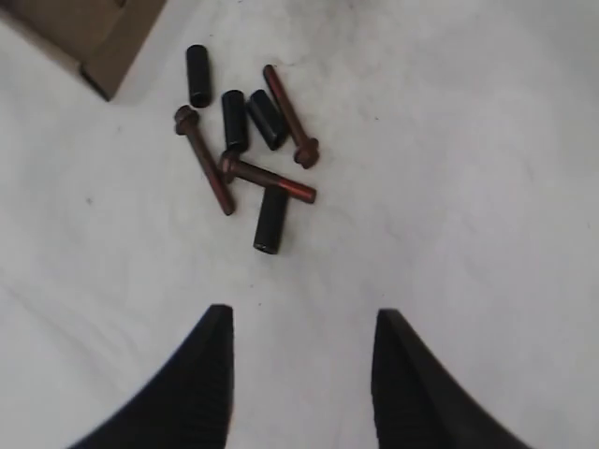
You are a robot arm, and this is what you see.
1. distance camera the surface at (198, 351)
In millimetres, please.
93 millimetres
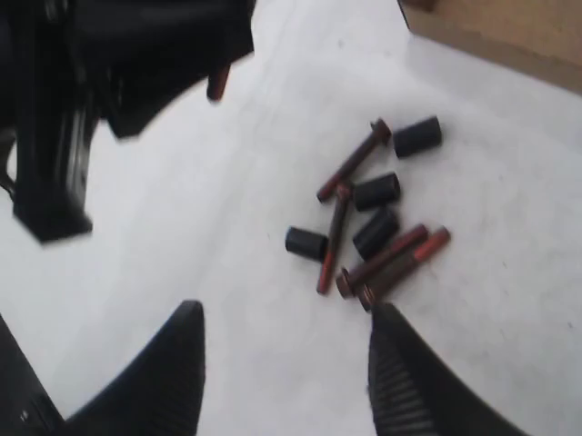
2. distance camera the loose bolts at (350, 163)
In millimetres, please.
342 millimetres
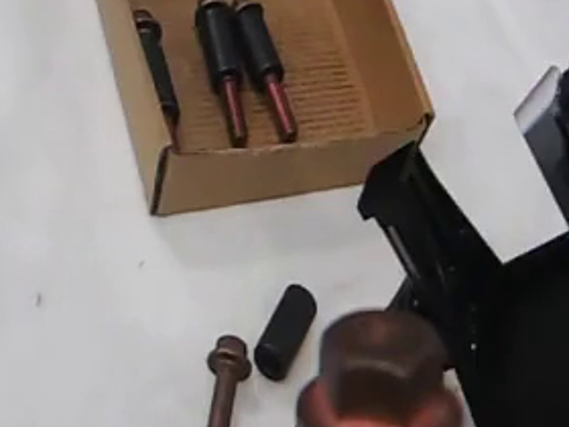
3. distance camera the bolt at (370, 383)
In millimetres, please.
98 millimetres
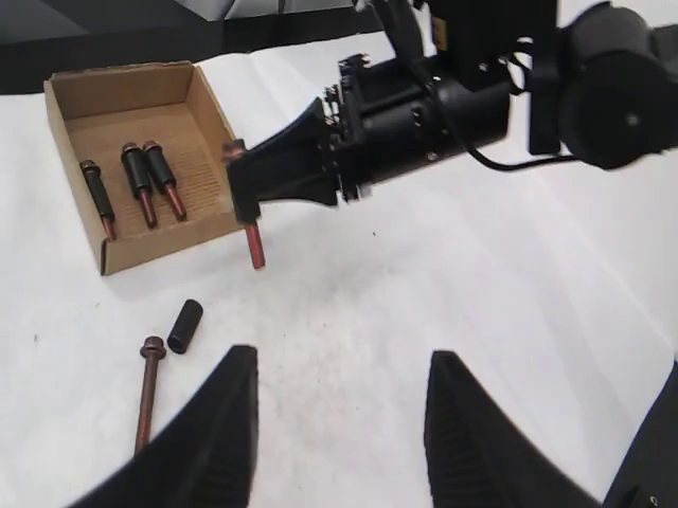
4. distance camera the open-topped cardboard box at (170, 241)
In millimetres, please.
400 millimetres
